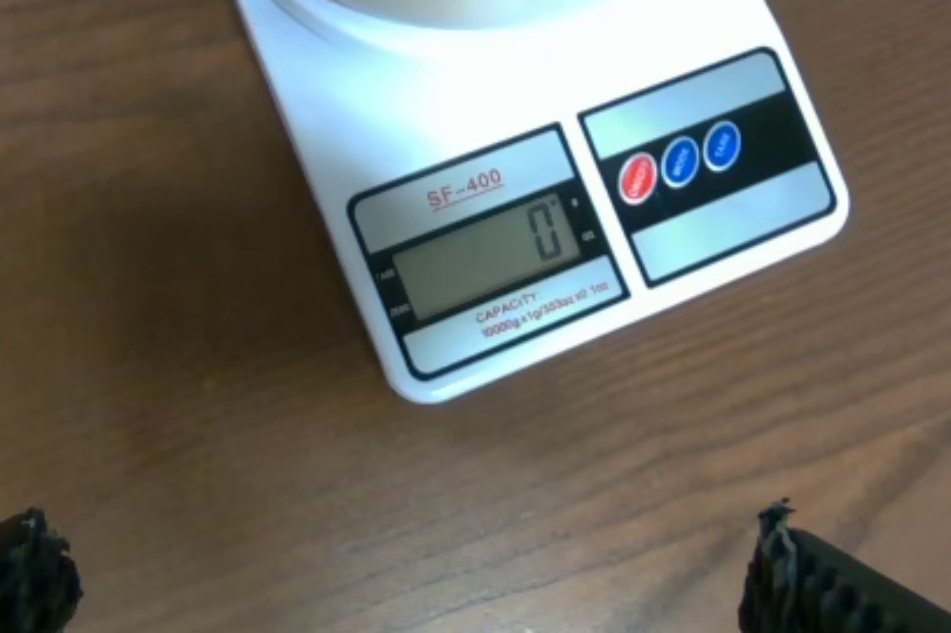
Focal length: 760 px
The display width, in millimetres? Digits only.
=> 20
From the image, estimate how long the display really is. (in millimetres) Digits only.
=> 51
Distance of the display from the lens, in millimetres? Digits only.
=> 217
